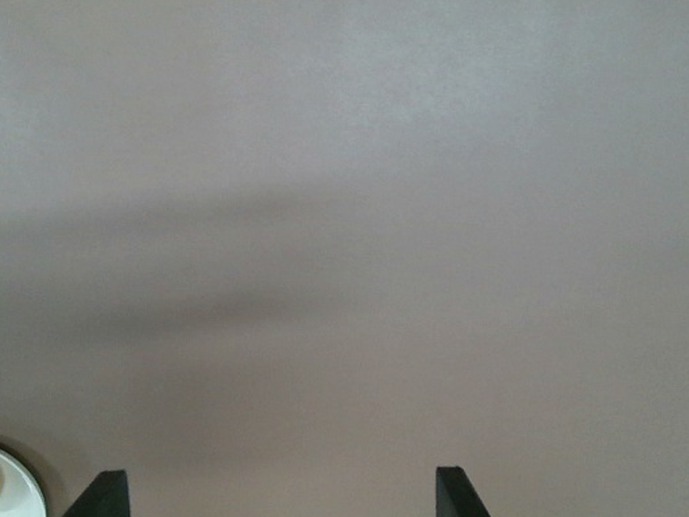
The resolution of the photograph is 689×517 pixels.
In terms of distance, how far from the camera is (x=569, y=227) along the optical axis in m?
0.57

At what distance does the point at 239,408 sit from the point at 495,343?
307mm

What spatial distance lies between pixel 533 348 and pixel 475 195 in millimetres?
190

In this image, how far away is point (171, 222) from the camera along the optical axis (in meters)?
0.55

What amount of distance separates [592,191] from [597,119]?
0.235 feet

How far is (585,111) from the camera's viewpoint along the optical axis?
1.768ft

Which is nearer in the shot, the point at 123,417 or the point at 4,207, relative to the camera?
the point at 4,207

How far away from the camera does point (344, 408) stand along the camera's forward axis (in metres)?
0.61

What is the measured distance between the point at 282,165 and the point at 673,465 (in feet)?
1.94

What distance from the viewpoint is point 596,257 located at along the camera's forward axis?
57.6 cm

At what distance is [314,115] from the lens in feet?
1.76

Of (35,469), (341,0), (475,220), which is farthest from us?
(35,469)

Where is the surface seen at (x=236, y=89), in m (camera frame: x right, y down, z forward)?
(-0.108, -0.169, 0.526)

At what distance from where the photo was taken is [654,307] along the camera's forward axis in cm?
59.2

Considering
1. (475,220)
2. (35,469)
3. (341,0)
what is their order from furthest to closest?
(35,469), (475,220), (341,0)

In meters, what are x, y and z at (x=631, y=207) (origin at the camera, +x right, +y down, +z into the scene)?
(0.302, -0.053, 0.564)

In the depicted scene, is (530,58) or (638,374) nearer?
(530,58)

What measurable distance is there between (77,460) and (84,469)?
0.53 inches

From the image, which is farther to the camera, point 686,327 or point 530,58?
point 686,327

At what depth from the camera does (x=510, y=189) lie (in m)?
0.56

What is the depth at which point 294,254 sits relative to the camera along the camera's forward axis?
56.6 centimetres

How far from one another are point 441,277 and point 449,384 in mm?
130

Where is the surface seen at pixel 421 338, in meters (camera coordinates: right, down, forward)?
(0.087, 0.091, 0.593)
